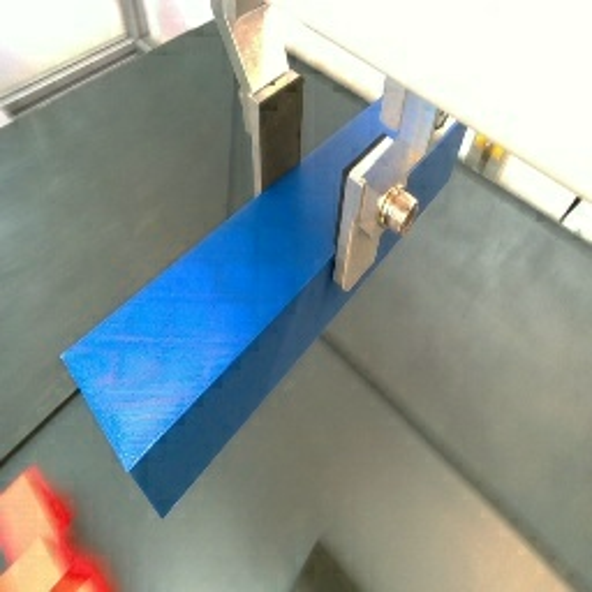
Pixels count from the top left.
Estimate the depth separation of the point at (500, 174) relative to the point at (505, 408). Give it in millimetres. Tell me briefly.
It's 201 mm deeper.
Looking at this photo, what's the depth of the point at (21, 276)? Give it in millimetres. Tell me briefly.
367 mm, roughly.
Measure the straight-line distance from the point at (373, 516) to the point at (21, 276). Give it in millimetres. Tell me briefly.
About 400 mm apart.
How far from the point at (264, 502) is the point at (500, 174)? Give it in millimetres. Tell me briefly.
Roughly 562 mm in a straight line.
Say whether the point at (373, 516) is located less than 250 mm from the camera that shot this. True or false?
False
